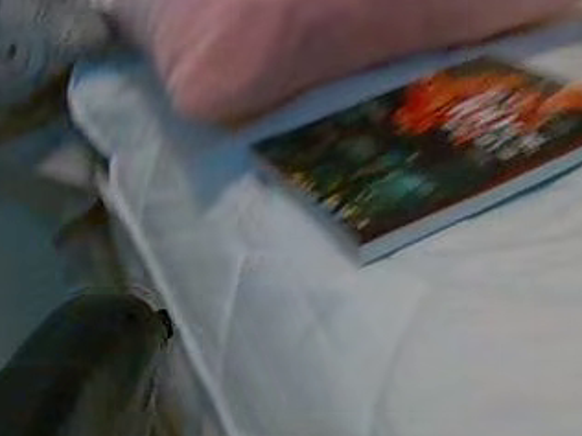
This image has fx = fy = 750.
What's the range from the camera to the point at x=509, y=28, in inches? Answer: 23.4 in.
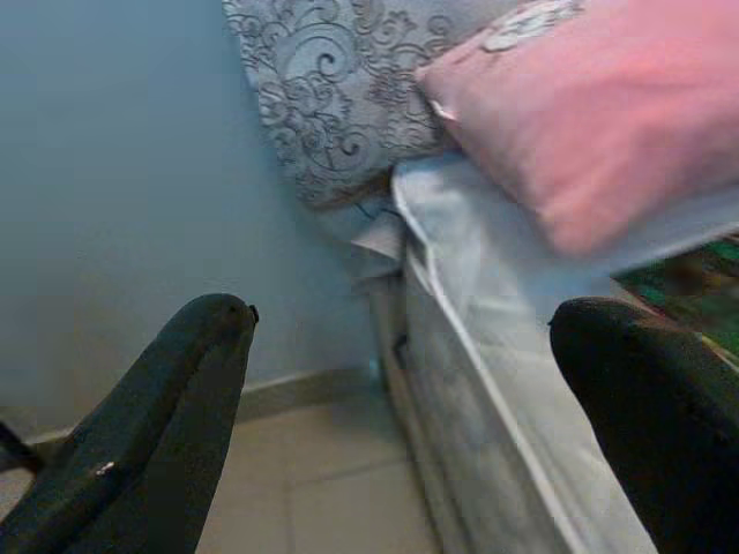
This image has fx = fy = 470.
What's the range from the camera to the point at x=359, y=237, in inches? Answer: 23.0 in.
